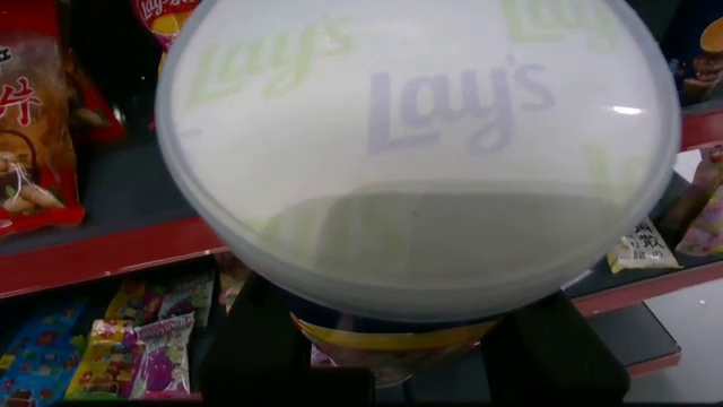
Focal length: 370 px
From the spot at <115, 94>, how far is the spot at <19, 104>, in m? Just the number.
0.158
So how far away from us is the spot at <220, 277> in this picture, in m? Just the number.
0.764
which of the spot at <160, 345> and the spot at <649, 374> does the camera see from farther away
spot at <649, 374>
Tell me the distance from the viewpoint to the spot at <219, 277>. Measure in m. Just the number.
0.768
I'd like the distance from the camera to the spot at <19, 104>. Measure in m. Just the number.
0.354
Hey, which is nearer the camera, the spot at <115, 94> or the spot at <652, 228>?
spot at <115, 94>
